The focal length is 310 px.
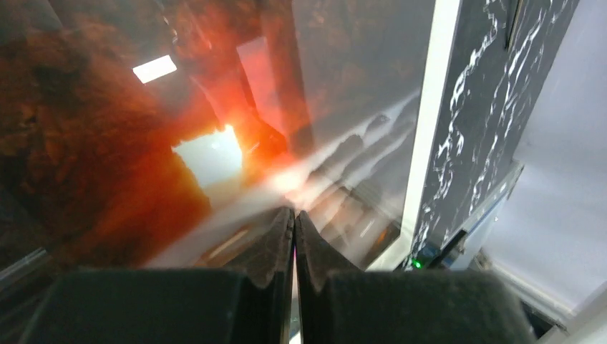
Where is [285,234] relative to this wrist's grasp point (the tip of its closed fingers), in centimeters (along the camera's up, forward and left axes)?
(-0.2, -4.5, 0.2)

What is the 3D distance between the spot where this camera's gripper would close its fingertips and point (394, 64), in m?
0.090

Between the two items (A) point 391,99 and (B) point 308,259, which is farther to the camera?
(A) point 391,99

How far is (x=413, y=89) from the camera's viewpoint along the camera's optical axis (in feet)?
0.588

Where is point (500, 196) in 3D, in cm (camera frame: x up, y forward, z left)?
(-3.7, 54.1, -35.8)

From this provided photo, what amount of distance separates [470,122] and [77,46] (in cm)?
28.8

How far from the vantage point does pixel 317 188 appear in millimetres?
158

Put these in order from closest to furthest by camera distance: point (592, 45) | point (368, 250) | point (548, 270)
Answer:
point (368, 250) < point (592, 45) < point (548, 270)

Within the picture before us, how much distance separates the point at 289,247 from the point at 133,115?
5.9cm

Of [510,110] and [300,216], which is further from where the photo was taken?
[510,110]

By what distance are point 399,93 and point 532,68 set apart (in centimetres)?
26.8

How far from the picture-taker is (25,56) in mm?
65

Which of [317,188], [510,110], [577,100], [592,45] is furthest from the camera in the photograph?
[577,100]

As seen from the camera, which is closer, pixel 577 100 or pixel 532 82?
pixel 532 82

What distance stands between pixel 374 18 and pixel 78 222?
13.2 cm

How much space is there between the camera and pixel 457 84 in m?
0.218

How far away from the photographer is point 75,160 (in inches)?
3.15

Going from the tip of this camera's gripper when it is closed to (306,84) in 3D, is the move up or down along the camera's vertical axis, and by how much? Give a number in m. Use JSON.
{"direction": "up", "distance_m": 0.053}

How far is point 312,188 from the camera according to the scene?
0.509 ft

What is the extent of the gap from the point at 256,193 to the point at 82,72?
75 millimetres

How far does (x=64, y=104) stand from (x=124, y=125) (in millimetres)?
14

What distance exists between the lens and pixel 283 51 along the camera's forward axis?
0.108 m

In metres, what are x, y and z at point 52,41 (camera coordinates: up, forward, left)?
(0.029, 0.067, 0.054)

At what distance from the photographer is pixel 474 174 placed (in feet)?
1.195

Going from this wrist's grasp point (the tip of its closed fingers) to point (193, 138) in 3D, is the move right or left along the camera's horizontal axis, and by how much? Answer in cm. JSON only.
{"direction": "left", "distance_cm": 3.1}

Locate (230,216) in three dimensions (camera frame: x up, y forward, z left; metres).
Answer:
(-0.017, 0.126, 0.027)

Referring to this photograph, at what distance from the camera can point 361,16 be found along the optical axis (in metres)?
0.125
